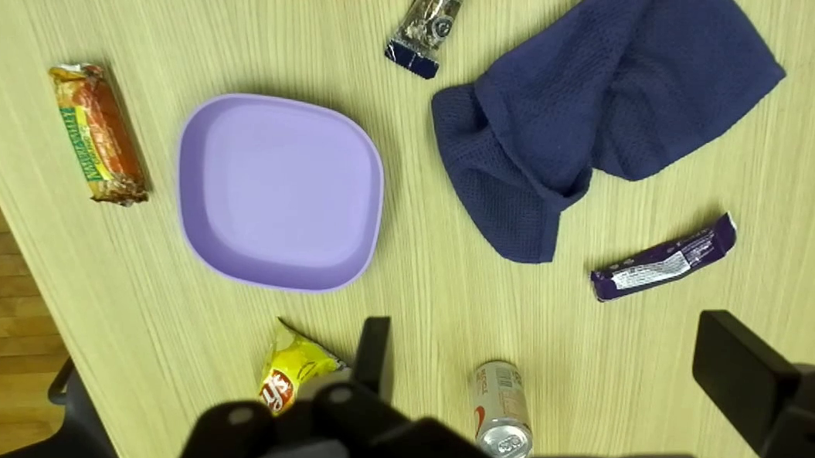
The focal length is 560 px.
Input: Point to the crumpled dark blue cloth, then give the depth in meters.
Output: (558, 115), 0.46 m
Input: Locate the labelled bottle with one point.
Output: Not in view.
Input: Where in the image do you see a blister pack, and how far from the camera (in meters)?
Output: No blister pack visible.
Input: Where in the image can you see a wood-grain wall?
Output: Not in this picture.
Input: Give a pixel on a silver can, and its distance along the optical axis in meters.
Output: (502, 408), 0.56 m
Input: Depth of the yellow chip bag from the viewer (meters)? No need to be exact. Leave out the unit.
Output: 0.59
